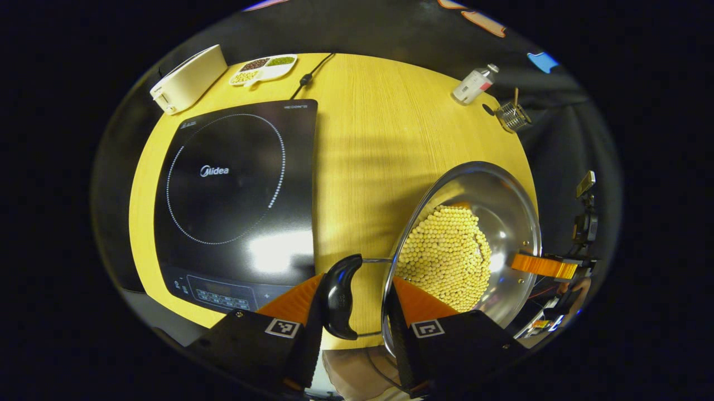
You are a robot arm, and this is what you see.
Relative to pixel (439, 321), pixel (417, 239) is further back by 13 centimetres.
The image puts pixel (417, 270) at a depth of 18 centimetres.
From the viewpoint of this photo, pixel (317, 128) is 26 centimetres away.
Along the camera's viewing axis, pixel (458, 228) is 20 centimetres out.
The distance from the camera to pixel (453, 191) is 19 centimetres.
